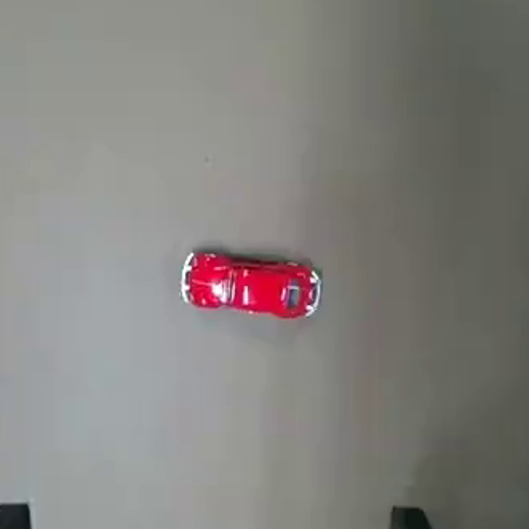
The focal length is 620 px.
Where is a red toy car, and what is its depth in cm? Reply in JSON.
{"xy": [282, 290], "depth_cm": 50.7}
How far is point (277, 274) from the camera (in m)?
0.509
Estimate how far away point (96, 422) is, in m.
0.564
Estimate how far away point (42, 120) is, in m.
0.512
